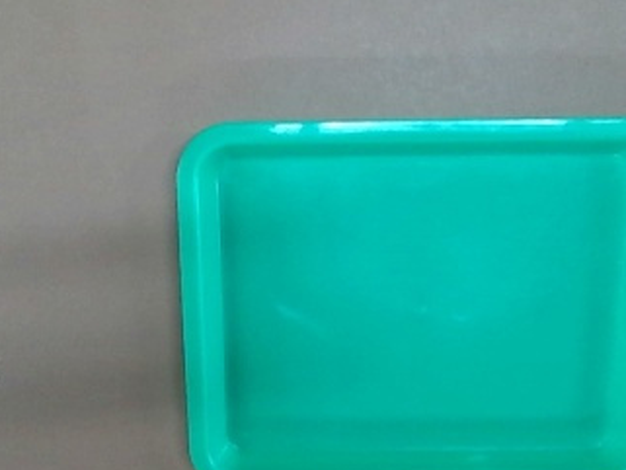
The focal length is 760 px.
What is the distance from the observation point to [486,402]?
21.56 inches

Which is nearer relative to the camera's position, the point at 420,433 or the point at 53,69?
the point at 53,69

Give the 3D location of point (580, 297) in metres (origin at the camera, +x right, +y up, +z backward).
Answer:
(0.189, -0.045, -0.537)

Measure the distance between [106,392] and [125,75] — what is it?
0.23m

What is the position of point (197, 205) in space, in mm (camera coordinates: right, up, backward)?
(-77, 18, -505)

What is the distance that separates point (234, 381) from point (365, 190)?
16.7 cm

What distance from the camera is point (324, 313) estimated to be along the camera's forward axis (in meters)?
0.54

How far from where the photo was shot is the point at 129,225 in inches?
20.92

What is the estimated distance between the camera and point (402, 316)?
21.24 inches

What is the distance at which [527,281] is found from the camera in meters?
0.54

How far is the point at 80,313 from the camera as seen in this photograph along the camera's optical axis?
539 mm

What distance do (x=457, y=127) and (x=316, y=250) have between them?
0.411ft

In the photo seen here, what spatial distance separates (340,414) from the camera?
549 millimetres

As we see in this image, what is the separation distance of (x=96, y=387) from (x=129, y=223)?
0.411 feet

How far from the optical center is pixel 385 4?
51.3cm

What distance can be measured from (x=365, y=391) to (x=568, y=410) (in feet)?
0.49

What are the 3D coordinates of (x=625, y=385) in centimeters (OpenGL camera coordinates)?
(22.3, -10.8, -53.5)

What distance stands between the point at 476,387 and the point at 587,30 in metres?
0.25

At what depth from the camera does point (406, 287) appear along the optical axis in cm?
53.7
